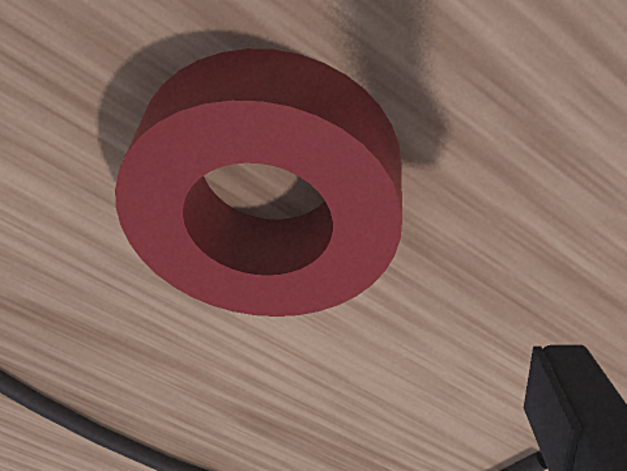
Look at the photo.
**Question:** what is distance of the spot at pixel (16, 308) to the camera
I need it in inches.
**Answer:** The spot at pixel (16, 308) sits about 8.2 in away.

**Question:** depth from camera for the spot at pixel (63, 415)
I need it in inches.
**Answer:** Somewhere near 9.4 in.

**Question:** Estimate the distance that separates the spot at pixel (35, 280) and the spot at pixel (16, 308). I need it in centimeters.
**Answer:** 1.6 cm

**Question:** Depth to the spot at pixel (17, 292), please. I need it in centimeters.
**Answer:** Around 20.3 cm.

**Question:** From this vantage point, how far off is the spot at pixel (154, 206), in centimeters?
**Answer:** Somewhere near 15.0 cm.

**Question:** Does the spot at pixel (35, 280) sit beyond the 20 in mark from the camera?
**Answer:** No

